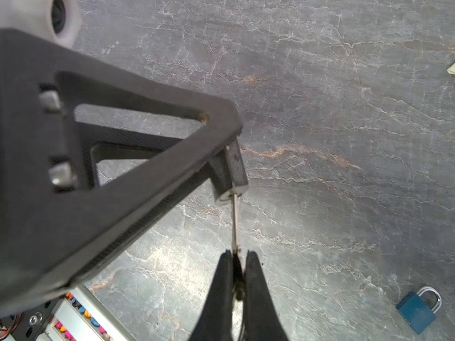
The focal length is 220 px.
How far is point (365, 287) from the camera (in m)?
0.232
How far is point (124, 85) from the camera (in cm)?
7.6
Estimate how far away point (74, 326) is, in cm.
26.8
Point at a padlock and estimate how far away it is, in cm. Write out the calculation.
Location: (415, 311)
Edges: (406, 321), (437, 290)
Span in the image = sqrt((437 - 406)**2 + (321 - 290)**2) = 44 px
Physical span ~ 4.5 cm
Distance from the camera = focal length * physical span / span in the image = 220 * 4.5 / 44 = 22.5 cm
